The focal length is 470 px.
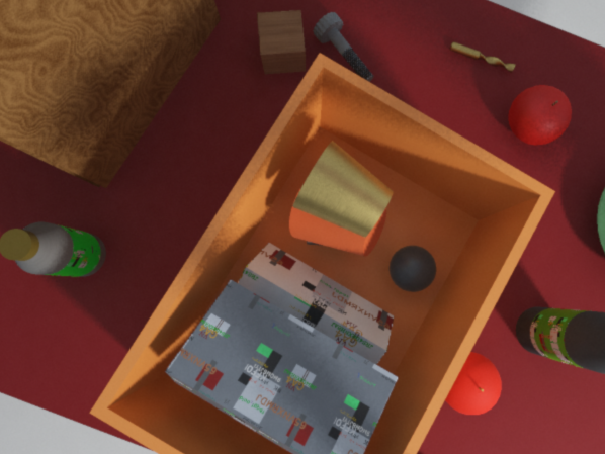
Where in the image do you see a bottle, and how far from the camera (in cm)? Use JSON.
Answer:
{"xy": [601, 342], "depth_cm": 41.4}

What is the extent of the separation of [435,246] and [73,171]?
16.91 inches

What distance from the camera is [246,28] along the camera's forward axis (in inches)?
24.98

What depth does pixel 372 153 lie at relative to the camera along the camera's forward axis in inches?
23.15

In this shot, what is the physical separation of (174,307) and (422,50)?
0.461 m

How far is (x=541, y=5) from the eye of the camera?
1.473 meters

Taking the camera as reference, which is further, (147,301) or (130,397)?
(147,301)

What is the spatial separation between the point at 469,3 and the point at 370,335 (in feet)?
1.564

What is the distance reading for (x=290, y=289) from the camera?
19.15 inches

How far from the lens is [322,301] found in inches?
19.41

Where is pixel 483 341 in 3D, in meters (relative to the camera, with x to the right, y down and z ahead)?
(0.229, 0.145, 0.575)

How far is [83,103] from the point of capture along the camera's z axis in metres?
0.481

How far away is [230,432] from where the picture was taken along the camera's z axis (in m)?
0.503

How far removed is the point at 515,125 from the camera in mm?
572

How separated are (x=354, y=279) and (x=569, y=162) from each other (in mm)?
330

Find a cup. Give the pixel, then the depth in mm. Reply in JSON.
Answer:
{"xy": [343, 192], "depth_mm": 425}

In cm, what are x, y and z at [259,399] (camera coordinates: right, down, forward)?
(-3.6, 14.7, 40.1)

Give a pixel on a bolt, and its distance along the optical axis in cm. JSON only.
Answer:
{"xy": [333, 34], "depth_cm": 60.4}

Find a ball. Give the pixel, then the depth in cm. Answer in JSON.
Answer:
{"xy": [412, 268], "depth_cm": 53.0}
